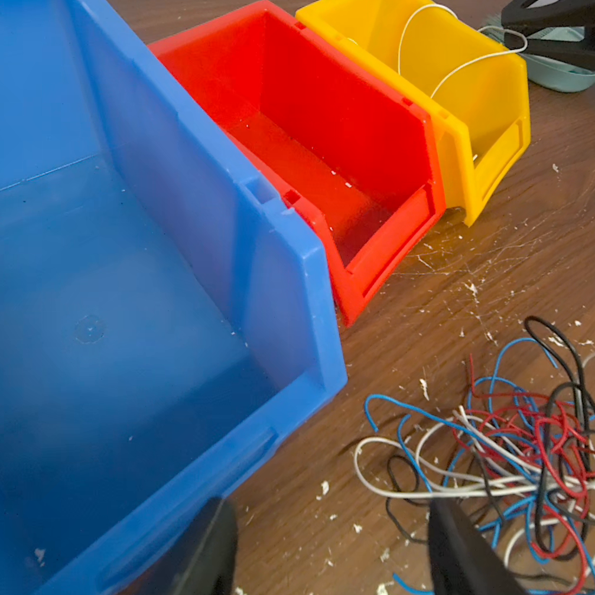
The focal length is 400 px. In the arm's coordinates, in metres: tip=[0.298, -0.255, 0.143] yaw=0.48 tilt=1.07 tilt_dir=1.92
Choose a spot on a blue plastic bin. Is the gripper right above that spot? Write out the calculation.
Blue plastic bin: pixel (47, 324)
Spot straight below the gripper: (270, 536)
Gap right in the picture ≈ -0.130 m
Gap up in the picture ≈ 0.092 m
Picture right, in the arm's axes = (cos(yaw), sin(yaw)) = (cos(0.48), sin(0.48)) = (0.887, 0.462)
Picture up, in the arm's axes = (-sin(yaw), cos(yaw)) = (-0.462, 0.887)
Move = gap right × picture right + gap up × picture up = -0.130 × (0.887, 0.462) + 0.092 × (-0.462, 0.887) = (-0.158, 0.022) m
Goal = tip + move = (0.298, -0.255) + (-0.158, 0.022) = (0.140, -0.233) m
Length of the move = √((-0.158)² + 0.022²) = 0.160 m
Lined up (within 0.02 m)? 0.160 ≥ 0.02, so no
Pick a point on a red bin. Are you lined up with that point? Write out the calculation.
Red bin: pixel (323, 127)
Spot straight below the gripper: (270, 536)
Gap right in the picture ≈ 0.018 m
Gap up in the picture ≈ 0.247 m
Picture right, in the arm's axes = (cos(yaw), sin(yaw)) = (cos(0.48), sin(0.48)) = (0.887, 0.462)
Picture up, in the arm's axes = (-sin(yaw), cos(yaw)) = (-0.462, 0.887)
Move = gap right × picture right + gap up × picture up = 0.018 × (0.887, 0.462) + 0.247 × (-0.462, 0.887) = (-0.098, 0.227) m
Goal = tip + move = (0.298, -0.255) + (-0.098, 0.227) = (0.200, -0.028) m
Length of the move = √((-0.098)² + 0.227²) = 0.247 m
Lined up (within 0.02 m)? 0.247 ≥ 0.02, so no
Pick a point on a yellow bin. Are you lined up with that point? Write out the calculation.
Yellow bin: pixel (481, 107)
Spot straight below the gripper: (270, 536)
Gap right in the picture ≈ 0.156 m
Gap up in the picture ≈ 0.297 m
Picture right, in the arm's axes = (cos(yaw), sin(yaw)) = (cos(0.48), sin(0.48)) = (0.887, 0.462)
Picture up, in the arm's axes = (-sin(yaw), cos(yaw)) = (-0.462, 0.887)
Move = gap right × picture right + gap up × picture up = 0.156 × (0.887, 0.462) + 0.297 × (-0.462, 0.887) = (0.001, 0.336) m
Goal = tip + move = (0.298, -0.255) + (0.001, 0.336) = (0.299, 0.081) m
Length of the move = √(0.001² + 0.336²) = 0.336 m
Lined up (within 0.02 m)? 0.336 ≥ 0.02, so no
